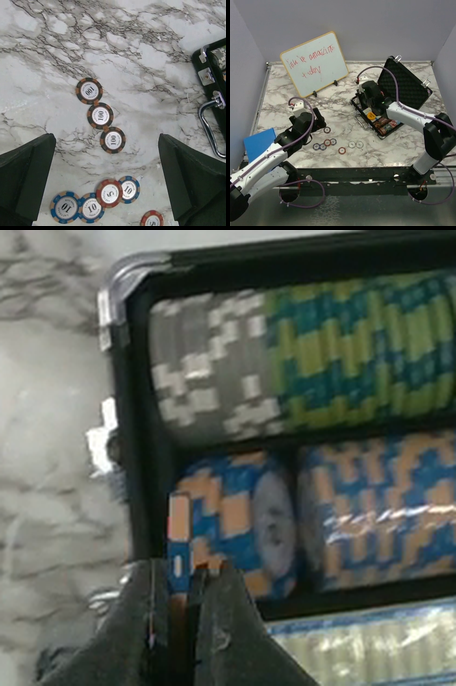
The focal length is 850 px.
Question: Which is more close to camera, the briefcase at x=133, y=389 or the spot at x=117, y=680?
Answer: The spot at x=117, y=680.

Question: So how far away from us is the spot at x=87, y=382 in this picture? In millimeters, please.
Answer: 258 millimeters.

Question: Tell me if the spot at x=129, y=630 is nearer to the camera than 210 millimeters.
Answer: Yes.

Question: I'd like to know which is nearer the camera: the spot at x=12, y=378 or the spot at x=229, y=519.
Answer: The spot at x=229, y=519.

